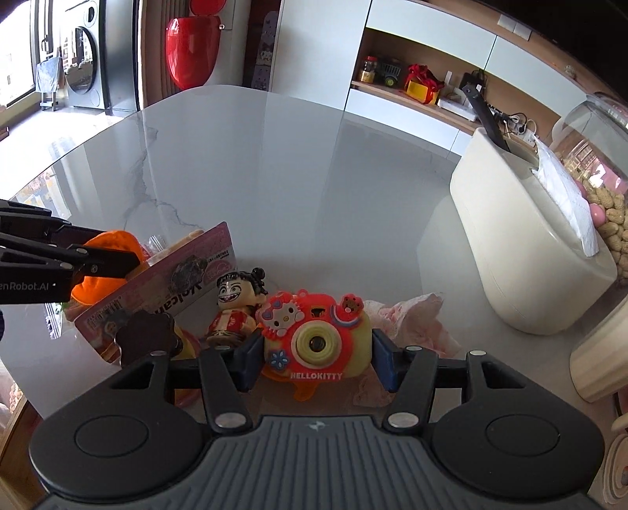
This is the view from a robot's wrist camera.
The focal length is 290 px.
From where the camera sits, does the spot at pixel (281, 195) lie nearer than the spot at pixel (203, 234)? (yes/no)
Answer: No
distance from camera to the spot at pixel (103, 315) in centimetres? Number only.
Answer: 13.7
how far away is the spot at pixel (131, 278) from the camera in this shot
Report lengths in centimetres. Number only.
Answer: 15.5
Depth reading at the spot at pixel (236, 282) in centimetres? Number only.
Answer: 17.6
